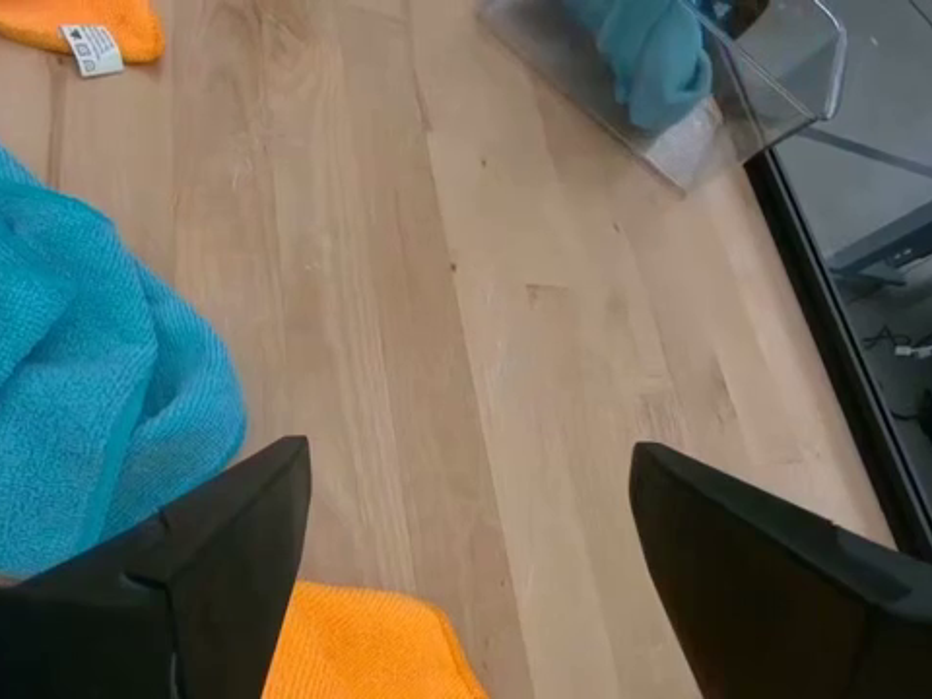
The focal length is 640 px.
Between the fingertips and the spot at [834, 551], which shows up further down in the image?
The spot at [834, 551]
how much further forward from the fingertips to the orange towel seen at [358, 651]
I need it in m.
0.076 m
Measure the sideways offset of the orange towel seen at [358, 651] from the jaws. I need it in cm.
Left 3.1 cm
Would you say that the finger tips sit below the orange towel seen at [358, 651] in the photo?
No
